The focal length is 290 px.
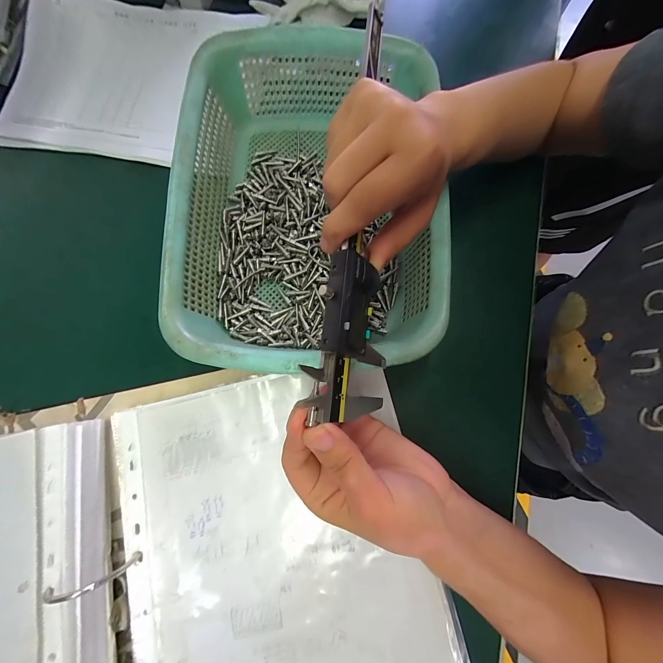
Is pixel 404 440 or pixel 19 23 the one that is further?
pixel 19 23

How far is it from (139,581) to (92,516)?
68 mm

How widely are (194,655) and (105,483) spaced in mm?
153

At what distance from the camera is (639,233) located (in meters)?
0.205

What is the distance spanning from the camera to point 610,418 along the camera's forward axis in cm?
20.4

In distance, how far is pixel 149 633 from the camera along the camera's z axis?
0.223m

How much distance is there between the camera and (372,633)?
22.6 cm

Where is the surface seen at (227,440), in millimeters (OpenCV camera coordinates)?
(-91, 95, 257)

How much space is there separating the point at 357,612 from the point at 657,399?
260mm

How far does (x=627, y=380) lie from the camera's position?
197 mm

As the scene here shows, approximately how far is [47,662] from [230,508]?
5.49 inches

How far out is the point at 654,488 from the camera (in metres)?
0.182

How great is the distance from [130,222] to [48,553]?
42.3 centimetres

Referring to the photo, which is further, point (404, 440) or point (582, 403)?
point (582, 403)

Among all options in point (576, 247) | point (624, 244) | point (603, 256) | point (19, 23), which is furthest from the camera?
point (576, 247)

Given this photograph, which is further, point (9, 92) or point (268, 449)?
point (9, 92)

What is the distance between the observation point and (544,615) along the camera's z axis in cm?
18.7

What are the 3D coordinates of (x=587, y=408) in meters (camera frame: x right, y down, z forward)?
(0.190, 0.057, 0.219)

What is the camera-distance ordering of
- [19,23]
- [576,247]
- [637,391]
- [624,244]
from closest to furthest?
[637,391], [624,244], [19,23], [576,247]

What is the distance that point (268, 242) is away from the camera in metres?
0.299

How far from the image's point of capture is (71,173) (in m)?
0.400

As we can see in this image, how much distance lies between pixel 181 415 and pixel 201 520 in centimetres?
8.8

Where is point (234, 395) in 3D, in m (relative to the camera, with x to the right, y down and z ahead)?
(-0.086, 0.057, 0.262)
